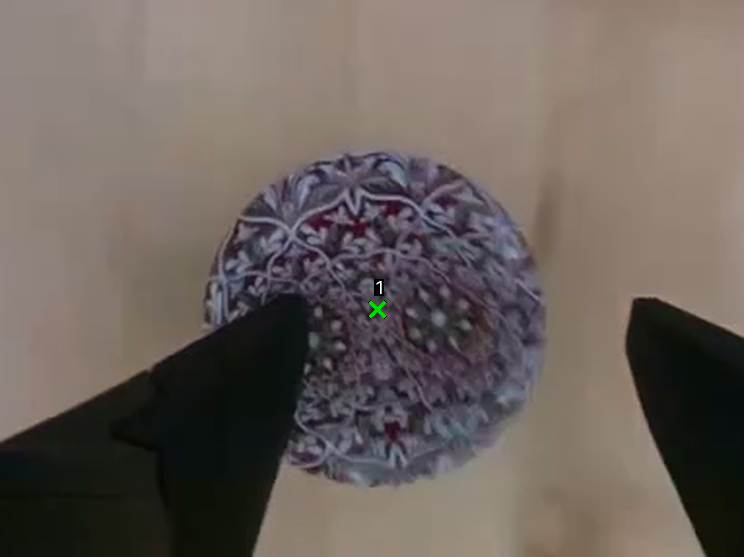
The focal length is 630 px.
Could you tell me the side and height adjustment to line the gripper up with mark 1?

To center mark 1 on the tool axis, the gripper moves 1.5 cm left and 0.2 cm up.

